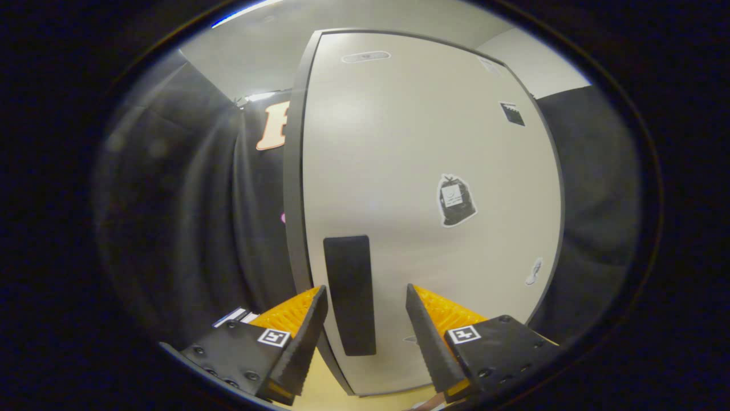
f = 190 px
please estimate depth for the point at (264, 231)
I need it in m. About 0.664 m.
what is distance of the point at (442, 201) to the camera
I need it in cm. Around 15.5 cm.
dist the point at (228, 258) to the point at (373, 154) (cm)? Roughly 81.2 cm.
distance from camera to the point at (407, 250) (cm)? Approximately 15.2 cm.
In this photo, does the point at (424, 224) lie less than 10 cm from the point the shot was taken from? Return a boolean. False
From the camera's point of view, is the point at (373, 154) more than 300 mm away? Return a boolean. False
